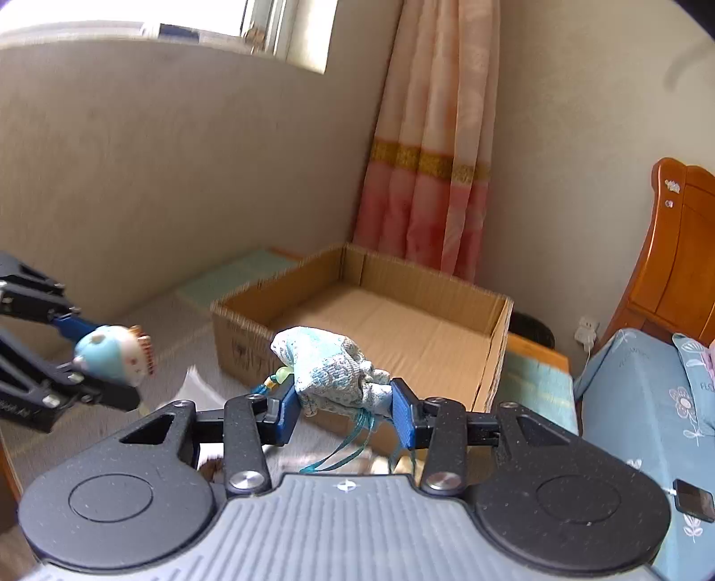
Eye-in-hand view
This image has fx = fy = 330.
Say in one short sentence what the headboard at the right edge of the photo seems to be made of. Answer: The headboard seems to be made of wood.
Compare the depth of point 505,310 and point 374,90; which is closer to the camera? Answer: Point 505,310.
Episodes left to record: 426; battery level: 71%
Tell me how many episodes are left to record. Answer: 426 episodes
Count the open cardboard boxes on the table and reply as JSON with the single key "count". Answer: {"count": 1}
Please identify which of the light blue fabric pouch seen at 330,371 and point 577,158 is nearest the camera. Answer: The light blue fabric pouch seen at 330,371.
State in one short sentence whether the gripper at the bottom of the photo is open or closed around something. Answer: The gripper is closed around a soft, light-blue and white item.
